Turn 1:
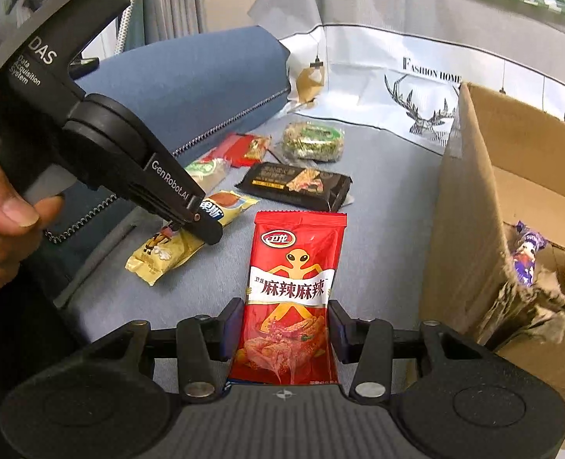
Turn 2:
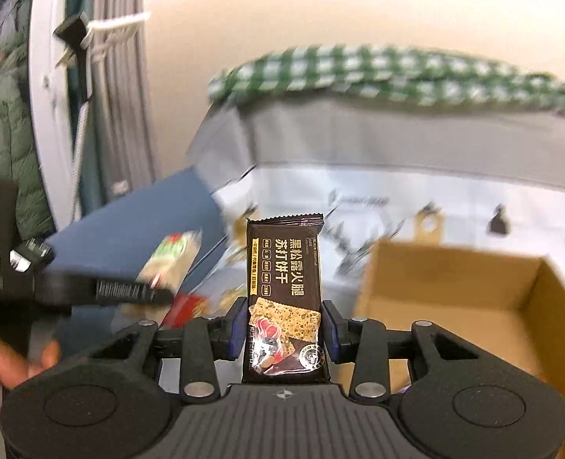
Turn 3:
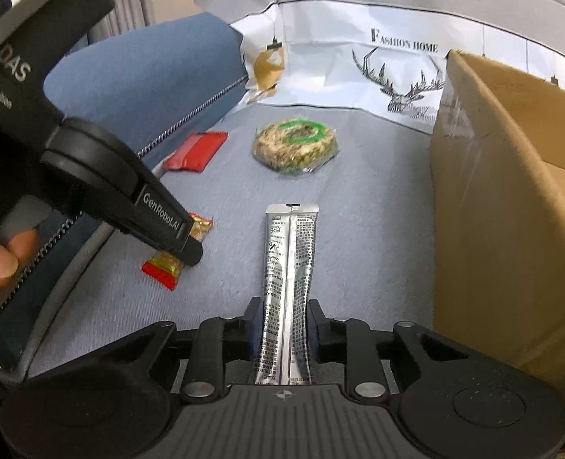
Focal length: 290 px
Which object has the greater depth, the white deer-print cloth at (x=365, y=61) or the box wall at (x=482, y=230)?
white deer-print cloth
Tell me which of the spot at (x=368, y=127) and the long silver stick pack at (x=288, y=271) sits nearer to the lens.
long silver stick pack at (x=288, y=271)
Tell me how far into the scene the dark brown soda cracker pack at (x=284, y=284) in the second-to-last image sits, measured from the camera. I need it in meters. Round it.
0.14
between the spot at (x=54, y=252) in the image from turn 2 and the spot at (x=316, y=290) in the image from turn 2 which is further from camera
spot at (x=54, y=252) in the image from turn 2
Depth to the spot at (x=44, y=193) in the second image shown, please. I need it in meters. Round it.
0.80
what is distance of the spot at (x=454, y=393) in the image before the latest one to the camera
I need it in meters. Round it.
0.05
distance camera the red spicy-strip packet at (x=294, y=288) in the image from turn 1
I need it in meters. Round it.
0.15
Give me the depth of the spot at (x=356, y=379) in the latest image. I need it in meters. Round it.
0.06
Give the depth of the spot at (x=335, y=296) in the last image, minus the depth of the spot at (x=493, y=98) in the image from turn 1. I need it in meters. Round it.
-0.08
